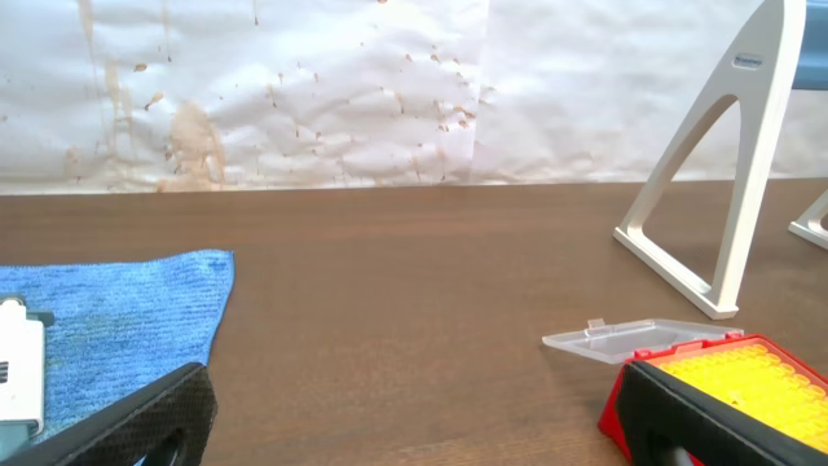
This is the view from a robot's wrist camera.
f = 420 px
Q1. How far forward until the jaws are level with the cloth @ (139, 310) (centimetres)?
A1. Estimated 20.7 centimetres.

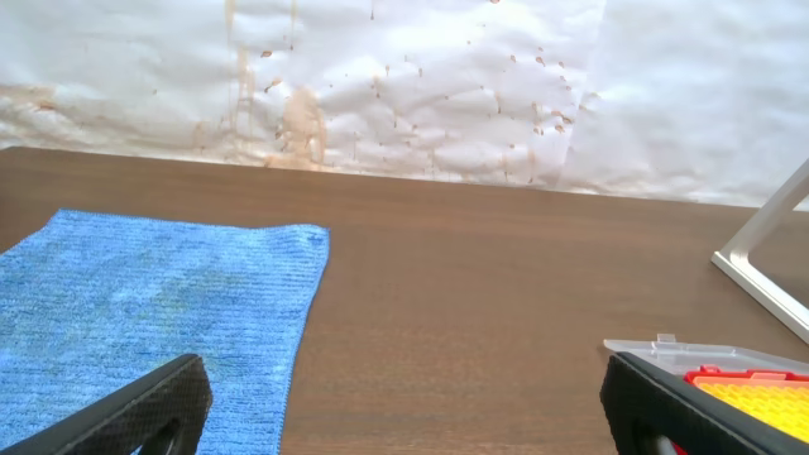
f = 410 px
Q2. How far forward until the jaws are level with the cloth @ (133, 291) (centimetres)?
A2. Estimated 20.6 centimetres.

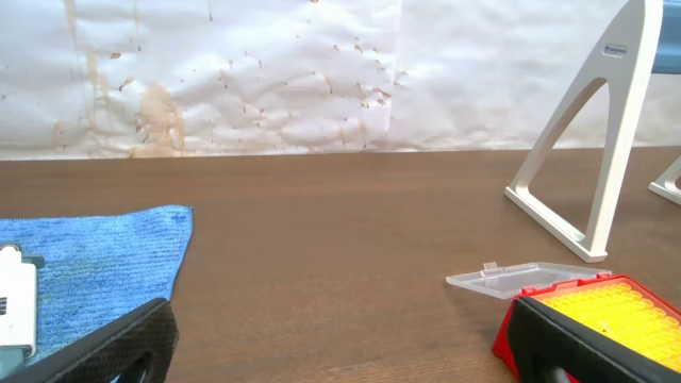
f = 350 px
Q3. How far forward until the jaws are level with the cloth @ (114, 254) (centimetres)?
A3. Estimated 20.7 centimetres.

